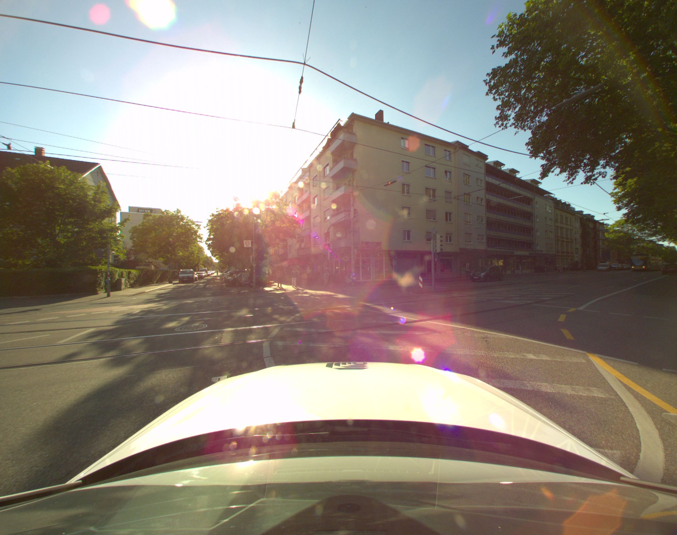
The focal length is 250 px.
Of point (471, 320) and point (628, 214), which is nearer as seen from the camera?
point (471, 320)

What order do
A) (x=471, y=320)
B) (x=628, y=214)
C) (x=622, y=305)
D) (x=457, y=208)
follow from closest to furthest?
(x=471, y=320), (x=622, y=305), (x=457, y=208), (x=628, y=214)

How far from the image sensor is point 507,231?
1676 inches

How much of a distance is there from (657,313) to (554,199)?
2449 inches

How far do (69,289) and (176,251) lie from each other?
3970 cm

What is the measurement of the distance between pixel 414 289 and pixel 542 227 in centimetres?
4832

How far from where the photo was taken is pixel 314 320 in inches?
309

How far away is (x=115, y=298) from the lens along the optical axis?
58.0 feet

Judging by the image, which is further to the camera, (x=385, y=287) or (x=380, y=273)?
(x=380, y=273)

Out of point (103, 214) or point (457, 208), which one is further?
point (457, 208)

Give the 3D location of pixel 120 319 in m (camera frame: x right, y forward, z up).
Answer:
(-7.66, 8.73, -1.82)

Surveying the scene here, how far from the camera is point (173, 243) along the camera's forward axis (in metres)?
50.6

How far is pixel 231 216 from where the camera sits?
22.7m

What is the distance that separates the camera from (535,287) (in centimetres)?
1759

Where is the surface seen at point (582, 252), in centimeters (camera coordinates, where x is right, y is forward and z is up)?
(6353, 6733, 349)

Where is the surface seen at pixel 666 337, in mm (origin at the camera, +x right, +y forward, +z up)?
(7036, 5513, -1541)

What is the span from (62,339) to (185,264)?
58007 mm

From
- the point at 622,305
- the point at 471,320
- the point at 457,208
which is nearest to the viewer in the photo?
the point at 471,320

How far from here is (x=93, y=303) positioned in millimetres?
14515

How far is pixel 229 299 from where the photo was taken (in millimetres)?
14699

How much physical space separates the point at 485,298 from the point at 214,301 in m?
13.9

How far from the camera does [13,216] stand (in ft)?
61.2

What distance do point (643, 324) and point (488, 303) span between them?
14.6 feet
